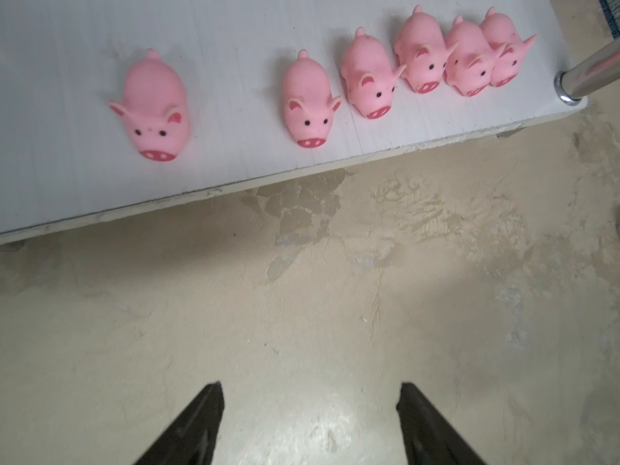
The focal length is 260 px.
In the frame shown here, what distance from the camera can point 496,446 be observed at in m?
0.24

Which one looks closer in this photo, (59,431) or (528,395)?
(59,431)

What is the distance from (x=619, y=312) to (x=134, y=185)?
47.6cm

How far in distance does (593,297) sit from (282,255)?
1.127 feet

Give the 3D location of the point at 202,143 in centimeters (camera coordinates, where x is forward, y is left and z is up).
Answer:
(15.6, 6.5, 5.0)

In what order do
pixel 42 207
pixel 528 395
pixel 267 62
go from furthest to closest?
pixel 528 395, pixel 267 62, pixel 42 207

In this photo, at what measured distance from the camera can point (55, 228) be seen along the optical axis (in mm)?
143

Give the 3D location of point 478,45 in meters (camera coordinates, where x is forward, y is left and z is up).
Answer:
(0.181, -0.121, 0.125)

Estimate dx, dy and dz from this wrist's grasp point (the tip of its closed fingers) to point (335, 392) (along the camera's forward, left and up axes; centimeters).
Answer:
(12.0, -2.1, -7.4)

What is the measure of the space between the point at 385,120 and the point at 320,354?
17.9 cm

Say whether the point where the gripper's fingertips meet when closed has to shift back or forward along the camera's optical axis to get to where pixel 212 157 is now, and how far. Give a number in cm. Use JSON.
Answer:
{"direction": "forward", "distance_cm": 6.1}

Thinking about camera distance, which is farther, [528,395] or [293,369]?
[528,395]

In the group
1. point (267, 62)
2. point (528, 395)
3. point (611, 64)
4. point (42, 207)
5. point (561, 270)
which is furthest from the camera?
point (561, 270)

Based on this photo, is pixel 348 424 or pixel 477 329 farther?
pixel 477 329

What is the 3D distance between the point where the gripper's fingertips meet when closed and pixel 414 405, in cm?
3.5

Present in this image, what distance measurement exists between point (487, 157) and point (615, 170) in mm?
191

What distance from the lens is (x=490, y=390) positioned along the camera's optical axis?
0.803 ft

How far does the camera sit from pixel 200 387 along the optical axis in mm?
197

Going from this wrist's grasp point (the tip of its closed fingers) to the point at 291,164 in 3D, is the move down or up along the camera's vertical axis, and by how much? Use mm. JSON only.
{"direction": "up", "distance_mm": 89}

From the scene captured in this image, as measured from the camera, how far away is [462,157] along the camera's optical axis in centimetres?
27.4

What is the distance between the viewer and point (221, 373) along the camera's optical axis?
7.91 inches

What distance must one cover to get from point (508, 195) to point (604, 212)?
0.452 ft

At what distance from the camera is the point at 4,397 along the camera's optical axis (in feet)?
0.57

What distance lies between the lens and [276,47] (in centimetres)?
17.5

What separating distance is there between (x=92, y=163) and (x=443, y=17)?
0.906 ft

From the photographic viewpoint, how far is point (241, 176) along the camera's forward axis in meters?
0.16

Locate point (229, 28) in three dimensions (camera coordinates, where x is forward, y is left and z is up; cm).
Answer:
(16.9, 5.4, 12.7)
